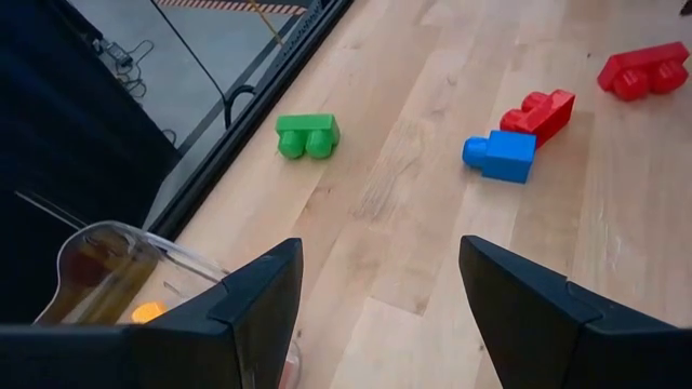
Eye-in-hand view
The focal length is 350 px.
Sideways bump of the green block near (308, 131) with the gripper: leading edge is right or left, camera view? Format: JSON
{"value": "left"}
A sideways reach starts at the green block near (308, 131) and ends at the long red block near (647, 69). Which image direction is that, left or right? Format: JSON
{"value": "right"}
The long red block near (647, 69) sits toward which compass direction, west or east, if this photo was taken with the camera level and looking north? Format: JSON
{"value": "east"}
